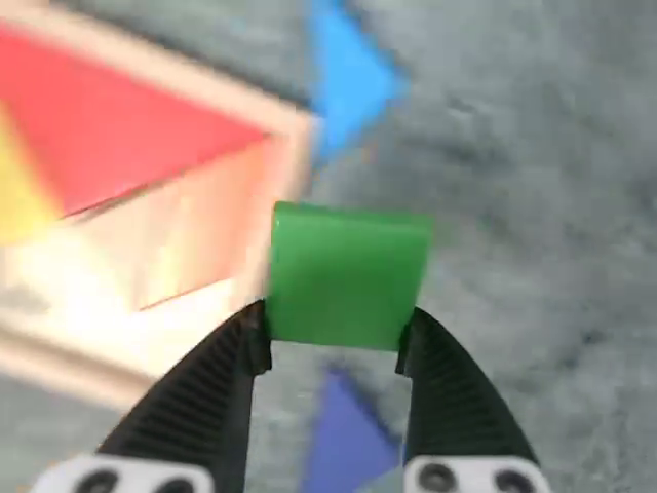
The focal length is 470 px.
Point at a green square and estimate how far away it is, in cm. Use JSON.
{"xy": [344, 275], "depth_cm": 11.6}
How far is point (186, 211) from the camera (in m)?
0.150
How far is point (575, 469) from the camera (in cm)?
18.1
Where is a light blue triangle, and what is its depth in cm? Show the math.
Location: (349, 77)
Opposite edges: (317, 81), (403, 79)
Apparent size = sqrt((403 - 317)**2 + (81 - 79)**2) = 86 px
Actual size ~ 2.5 cm
Depth = focal length * actual size / apparent size = 470 * 2.5 / 86 = 13.7 cm
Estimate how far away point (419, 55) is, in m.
0.139
